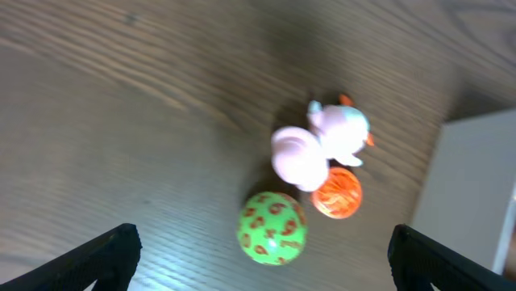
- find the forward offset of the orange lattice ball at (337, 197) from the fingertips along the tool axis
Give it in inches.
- about 5.8in
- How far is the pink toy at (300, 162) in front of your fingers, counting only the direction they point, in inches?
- about 5.6in
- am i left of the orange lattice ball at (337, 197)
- yep
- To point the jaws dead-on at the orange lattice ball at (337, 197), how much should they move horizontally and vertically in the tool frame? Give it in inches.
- right: 3.2in, then down: 3.7in
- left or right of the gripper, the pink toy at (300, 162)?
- right
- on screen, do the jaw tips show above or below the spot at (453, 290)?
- above
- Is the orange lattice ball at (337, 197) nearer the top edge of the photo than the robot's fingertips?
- yep
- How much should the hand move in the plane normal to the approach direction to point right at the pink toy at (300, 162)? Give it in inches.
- right: 1.5in, then down: 1.9in
